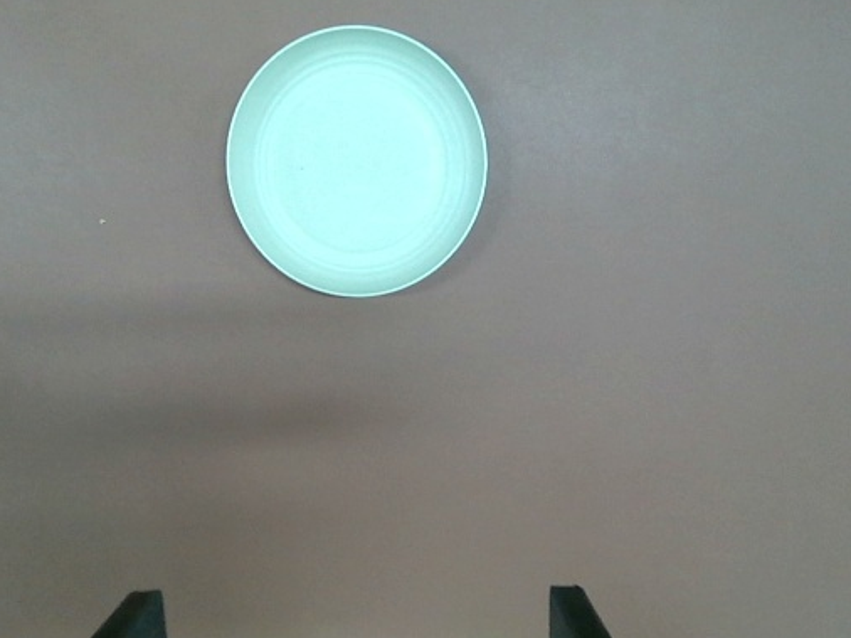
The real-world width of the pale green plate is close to 22.4 centimetres.
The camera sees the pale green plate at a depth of 57.3 centimetres.
